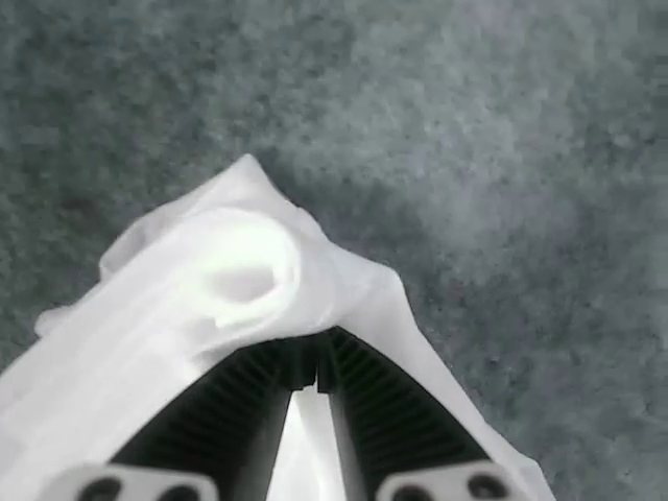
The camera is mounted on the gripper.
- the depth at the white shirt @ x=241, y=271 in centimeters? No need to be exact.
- Around 12 cm.
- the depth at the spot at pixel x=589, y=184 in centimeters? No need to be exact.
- Around 13 cm.
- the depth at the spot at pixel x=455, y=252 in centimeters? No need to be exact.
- Around 14 cm.
